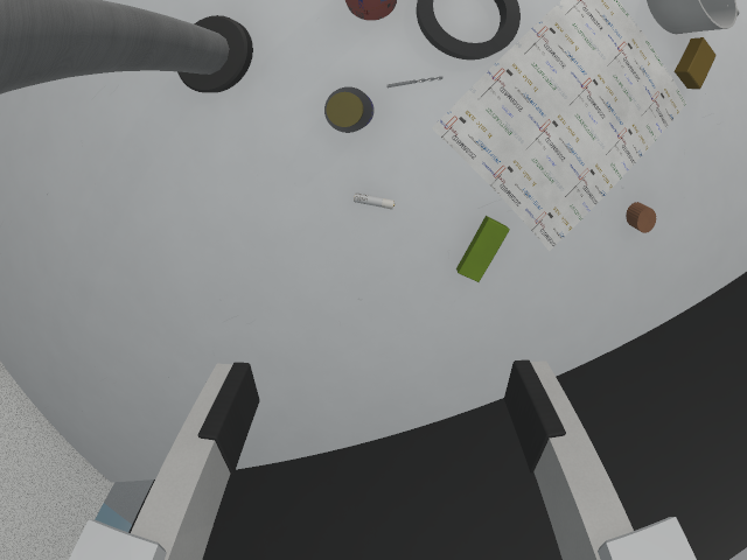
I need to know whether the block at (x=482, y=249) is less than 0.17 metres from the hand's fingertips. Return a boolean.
False
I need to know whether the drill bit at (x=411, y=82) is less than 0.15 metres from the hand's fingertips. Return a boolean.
False
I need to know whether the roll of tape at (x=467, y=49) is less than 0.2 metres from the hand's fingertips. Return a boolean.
False
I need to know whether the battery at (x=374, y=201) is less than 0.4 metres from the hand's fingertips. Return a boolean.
True
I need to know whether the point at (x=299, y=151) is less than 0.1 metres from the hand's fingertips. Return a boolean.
False
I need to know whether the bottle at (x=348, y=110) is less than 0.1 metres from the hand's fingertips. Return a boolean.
False
